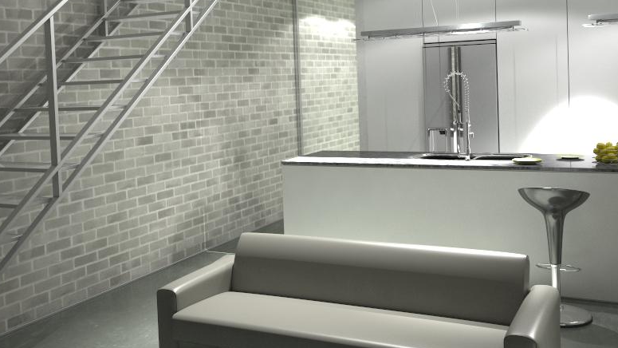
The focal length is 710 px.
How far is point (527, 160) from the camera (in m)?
5.485
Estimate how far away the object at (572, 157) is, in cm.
572.2
